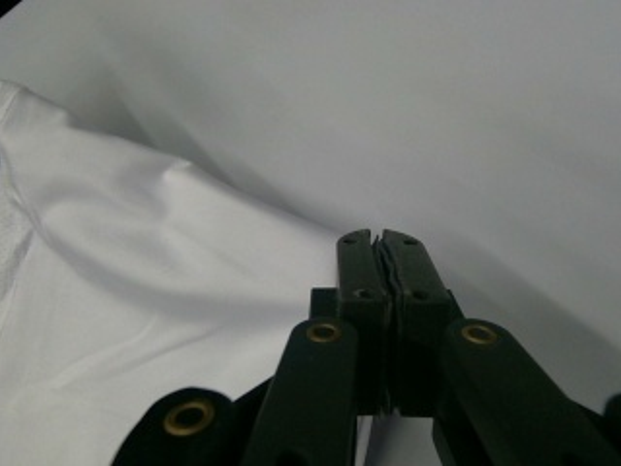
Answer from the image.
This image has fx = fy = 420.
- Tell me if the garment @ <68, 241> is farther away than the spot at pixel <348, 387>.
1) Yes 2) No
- 1
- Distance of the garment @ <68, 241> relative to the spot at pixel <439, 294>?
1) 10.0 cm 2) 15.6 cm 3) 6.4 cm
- 2
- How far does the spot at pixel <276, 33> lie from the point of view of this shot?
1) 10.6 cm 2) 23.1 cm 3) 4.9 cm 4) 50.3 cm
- 2
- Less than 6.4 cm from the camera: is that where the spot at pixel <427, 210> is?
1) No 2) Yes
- 1
